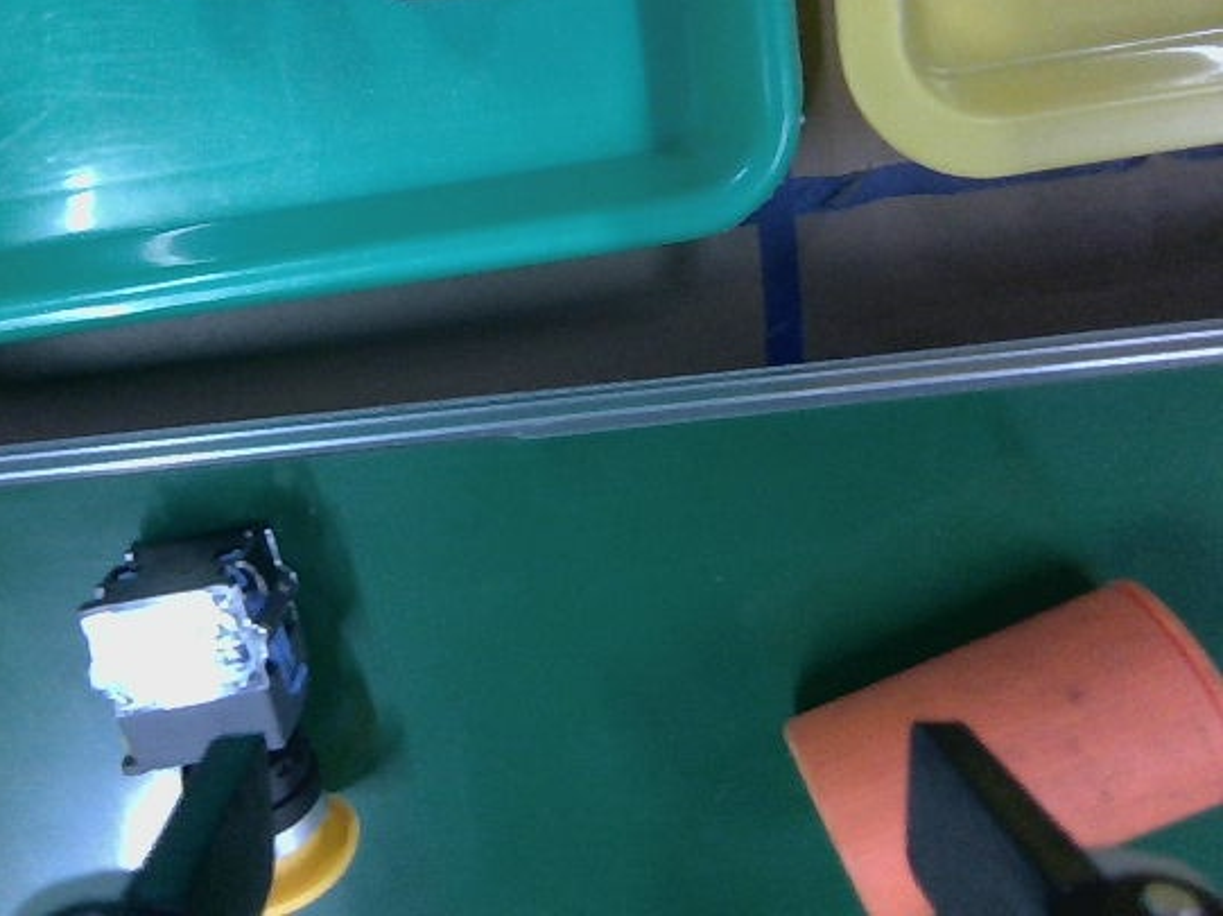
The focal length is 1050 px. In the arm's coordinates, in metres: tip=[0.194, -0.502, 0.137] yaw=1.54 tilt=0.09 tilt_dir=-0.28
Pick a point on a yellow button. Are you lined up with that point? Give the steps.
Yellow button: at (209, 693)
Where the gripper would land: (566, 569)
Gap right in the picture ≈ -0.075 m
Gap up in the picture ≈ -0.020 m
Picture right, in the arm's axes = (cos(yaw), sin(yaw)) = (cos(1.54), sin(1.54)) = (0.031, 1.000)
Picture up, in the arm's axes = (-sin(yaw), cos(yaw)) = (-1.000, 0.031)
Move = gap right × picture right + gap up × picture up = -0.075 × (0.031, 1.000) + (-0.020) × (-1.000, 0.031) = (0.018, -0.076) m
Goal = tip + move = (0.194, -0.502) + (0.018, -0.076) = (0.212, -0.578) m
Length of the move = √(0.018² + (-0.076)²) = 0.078 m
Lined up (within 0.02 m)? 0.078 ≥ 0.02, so no
